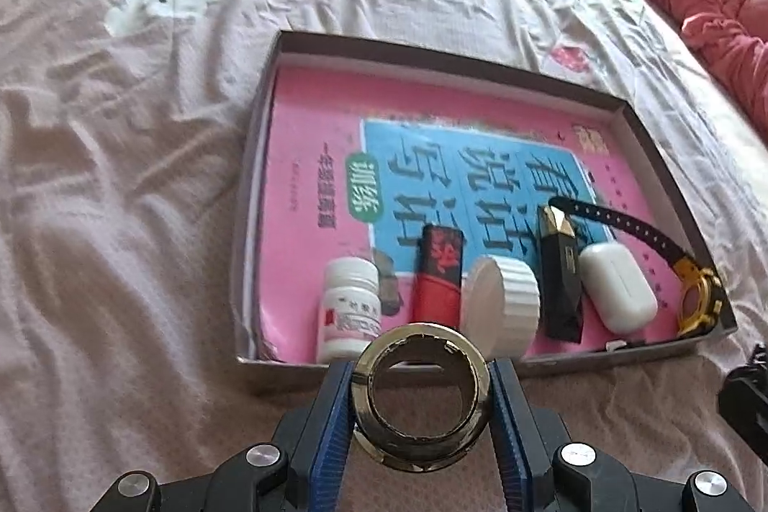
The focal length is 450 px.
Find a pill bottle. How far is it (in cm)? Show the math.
Pixel: (350, 302)
Edges: (319, 309), (381, 312)
Size in pixels = √((381 - 319)² + (312 - 309)²) = 62 px
Real size ≈ 2.6 cm
Depth = focal length × real size / size in pixels = 450 × 2.6 / 62 = 18.9 cm
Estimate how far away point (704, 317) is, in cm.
23.8
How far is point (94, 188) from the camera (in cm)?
19.8
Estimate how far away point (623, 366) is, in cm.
24.5
